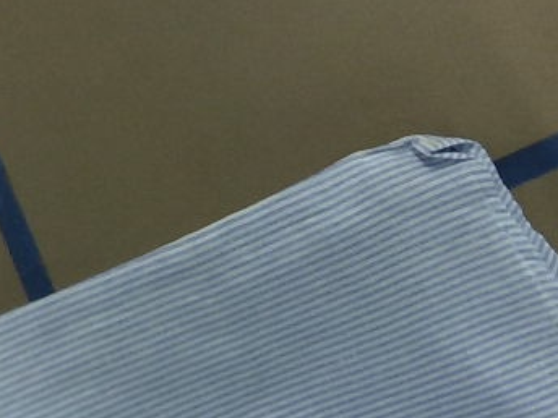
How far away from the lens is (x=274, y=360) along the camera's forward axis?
0.228m

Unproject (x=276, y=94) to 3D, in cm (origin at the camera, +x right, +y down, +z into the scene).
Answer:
(-0.1, -3.6, 23.6)

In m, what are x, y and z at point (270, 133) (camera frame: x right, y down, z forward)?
(-0.003, -0.024, 0.236)

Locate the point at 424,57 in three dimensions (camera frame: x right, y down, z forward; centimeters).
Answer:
(4.5, -4.7, 22.6)

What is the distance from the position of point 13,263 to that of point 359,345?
4.66 inches

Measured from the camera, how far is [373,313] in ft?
0.732

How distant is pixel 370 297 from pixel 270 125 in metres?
0.062

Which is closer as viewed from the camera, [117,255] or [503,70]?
[503,70]

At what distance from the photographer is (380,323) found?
0.223 metres

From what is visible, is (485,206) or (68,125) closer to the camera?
(485,206)

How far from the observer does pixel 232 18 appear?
0.785 feet

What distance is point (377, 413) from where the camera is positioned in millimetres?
224

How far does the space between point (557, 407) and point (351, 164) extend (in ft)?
0.295

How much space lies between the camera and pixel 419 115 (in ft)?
0.744

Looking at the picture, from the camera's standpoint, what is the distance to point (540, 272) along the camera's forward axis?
211 millimetres

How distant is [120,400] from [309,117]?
106mm

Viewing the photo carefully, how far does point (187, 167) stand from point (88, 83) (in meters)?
0.045

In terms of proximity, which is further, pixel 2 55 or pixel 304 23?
pixel 2 55

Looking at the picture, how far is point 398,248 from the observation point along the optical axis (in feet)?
0.726

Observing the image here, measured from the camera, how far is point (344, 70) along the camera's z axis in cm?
23.1
